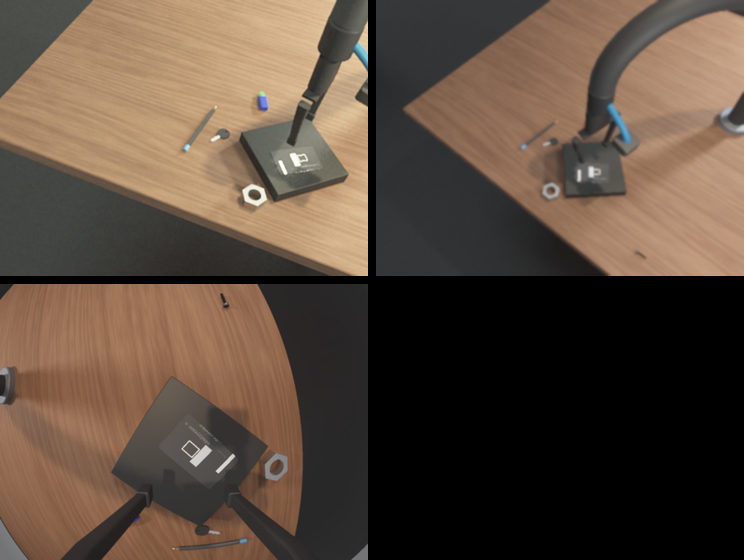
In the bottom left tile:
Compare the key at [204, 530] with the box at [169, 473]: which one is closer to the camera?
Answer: The box.
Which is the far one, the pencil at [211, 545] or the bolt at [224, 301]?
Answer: The pencil.
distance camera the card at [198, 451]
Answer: 189 mm.
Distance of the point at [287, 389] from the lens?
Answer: 204 mm.
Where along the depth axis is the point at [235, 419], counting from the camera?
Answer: 211 mm.
